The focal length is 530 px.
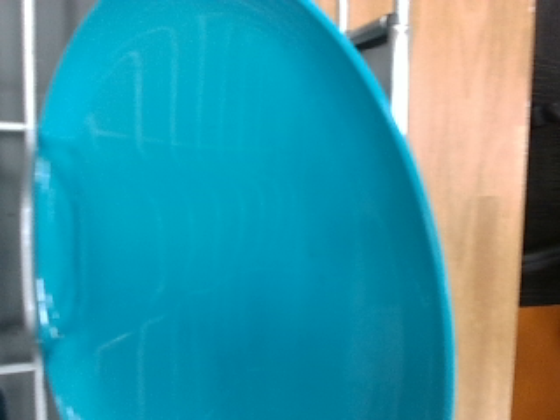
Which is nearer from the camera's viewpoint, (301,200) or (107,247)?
(301,200)

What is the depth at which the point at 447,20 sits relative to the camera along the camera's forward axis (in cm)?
31.2

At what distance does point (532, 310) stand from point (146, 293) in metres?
1.31

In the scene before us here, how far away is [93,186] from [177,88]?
0.06 meters

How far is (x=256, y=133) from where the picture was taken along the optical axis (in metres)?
0.13

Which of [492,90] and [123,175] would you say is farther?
[492,90]

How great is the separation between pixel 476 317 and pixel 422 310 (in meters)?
0.27

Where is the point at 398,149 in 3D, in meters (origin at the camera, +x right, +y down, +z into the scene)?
(0.019, -0.011, 0.096)

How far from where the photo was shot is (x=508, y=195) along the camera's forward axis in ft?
1.12

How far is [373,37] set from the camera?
0.18 metres

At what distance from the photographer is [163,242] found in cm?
16.5

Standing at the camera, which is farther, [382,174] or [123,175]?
[123,175]

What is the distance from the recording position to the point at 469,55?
0.32 m

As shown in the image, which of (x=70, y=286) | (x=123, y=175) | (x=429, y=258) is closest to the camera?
(x=429, y=258)

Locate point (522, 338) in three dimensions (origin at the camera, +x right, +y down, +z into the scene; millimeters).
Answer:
(560, 311, 1294)

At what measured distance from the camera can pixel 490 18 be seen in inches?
12.71

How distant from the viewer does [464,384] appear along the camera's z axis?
1.131ft

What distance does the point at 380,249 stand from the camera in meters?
0.10

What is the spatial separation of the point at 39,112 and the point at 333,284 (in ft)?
0.51

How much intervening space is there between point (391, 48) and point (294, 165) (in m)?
0.07

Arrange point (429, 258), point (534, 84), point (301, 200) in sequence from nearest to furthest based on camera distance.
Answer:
point (429, 258), point (301, 200), point (534, 84)

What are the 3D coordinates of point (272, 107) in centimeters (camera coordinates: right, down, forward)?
(-0.4, -2.4, 12.6)

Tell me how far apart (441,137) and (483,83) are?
4.3 centimetres
